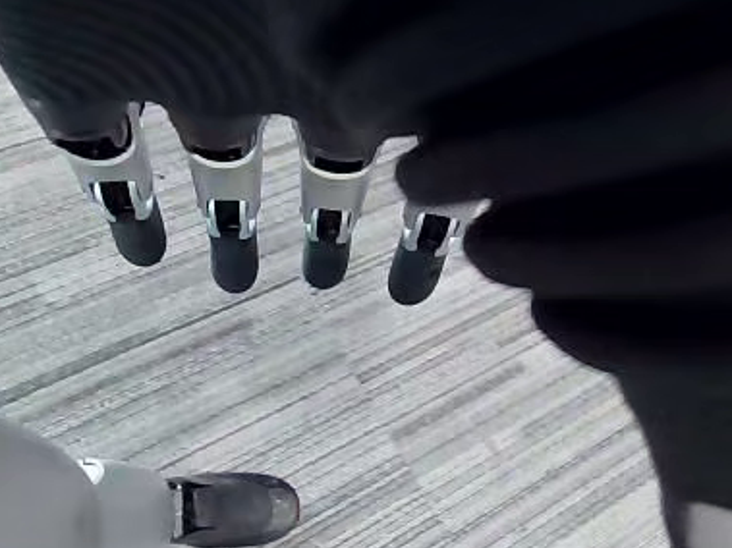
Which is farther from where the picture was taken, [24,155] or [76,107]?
[24,155]

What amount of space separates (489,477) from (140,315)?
0.366m

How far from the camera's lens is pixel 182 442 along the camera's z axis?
502 millimetres

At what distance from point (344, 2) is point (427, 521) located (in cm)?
53.2

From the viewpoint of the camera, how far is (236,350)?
54.4 centimetres

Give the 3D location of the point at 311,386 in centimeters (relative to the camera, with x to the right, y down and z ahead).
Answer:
(-5.2, 10.8, 54.6)

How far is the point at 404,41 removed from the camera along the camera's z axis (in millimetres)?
56

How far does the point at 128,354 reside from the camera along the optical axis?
0.520m

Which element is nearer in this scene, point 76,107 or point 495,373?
point 76,107

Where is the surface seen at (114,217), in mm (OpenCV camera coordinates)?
(-73, -16, 171)

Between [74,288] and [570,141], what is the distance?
0.556 meters

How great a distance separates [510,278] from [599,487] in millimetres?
586

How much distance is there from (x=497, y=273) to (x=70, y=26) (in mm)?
52

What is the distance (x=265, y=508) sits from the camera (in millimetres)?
466

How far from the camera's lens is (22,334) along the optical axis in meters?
0.503

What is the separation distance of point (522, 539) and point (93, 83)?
560 millimetres

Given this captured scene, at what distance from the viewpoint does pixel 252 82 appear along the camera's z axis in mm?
73

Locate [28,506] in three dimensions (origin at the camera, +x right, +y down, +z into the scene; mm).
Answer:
(-90, 61, 145)

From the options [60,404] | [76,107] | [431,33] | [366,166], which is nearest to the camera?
[431,33]

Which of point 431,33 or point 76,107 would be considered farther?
point 76,107

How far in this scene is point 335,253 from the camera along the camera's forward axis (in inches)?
7.52

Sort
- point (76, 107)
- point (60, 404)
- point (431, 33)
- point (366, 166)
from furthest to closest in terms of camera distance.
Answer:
point (60, 404)
point (366, 166)
point (76, 107)
point (431, 33)

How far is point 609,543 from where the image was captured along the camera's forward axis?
1.787 feet
